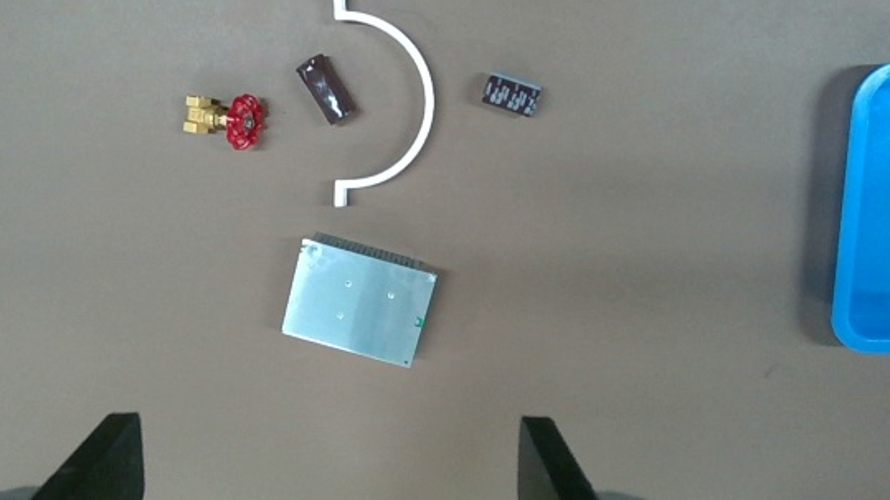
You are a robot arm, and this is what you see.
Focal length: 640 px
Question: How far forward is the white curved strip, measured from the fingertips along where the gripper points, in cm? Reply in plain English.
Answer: Looks like 44.6 centimetres.

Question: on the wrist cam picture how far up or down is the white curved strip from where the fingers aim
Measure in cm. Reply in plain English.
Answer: Go 4.6 centimetres up.

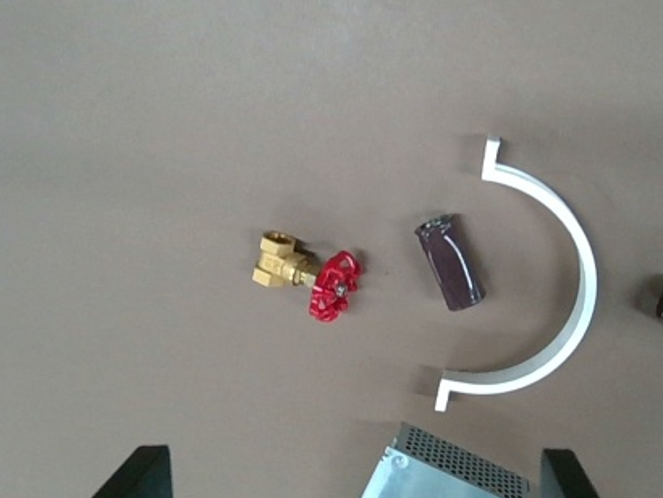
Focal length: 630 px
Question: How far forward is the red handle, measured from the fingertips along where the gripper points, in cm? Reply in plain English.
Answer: Looks like 26.3 centimetres.

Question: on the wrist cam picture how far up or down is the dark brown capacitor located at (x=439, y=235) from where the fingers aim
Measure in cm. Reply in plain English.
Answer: Go 4.7 centimetres up.

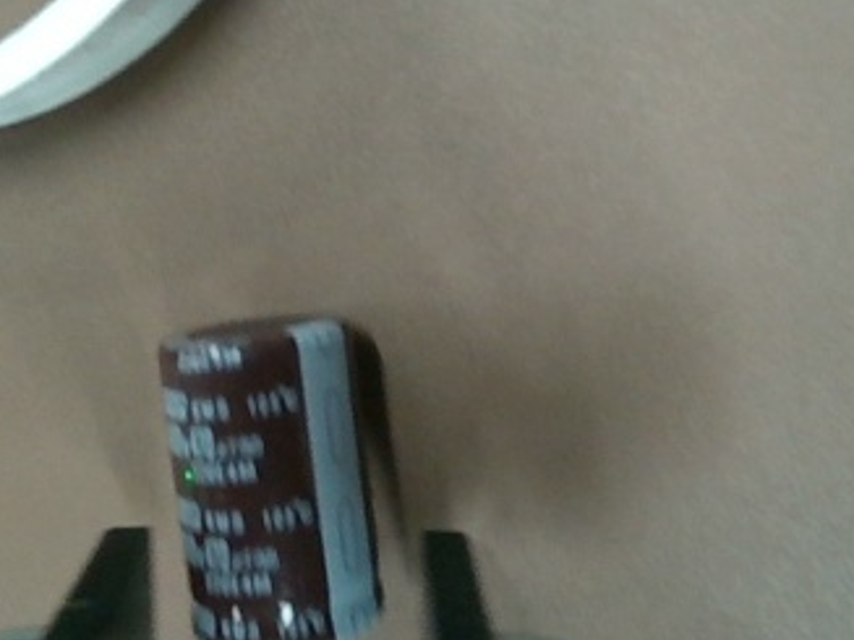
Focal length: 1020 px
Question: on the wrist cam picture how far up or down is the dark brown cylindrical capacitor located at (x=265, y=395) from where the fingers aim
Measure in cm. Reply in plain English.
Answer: Go 4.2 centimetres up.

